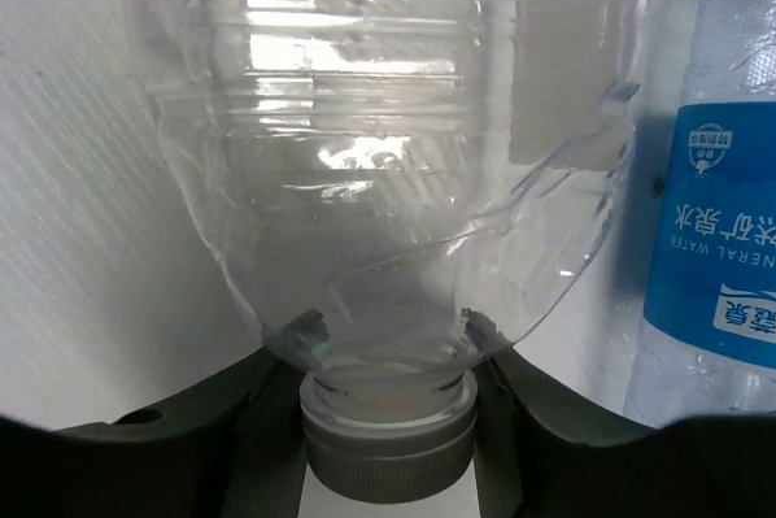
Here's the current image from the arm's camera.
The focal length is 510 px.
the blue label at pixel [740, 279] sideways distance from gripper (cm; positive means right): 9
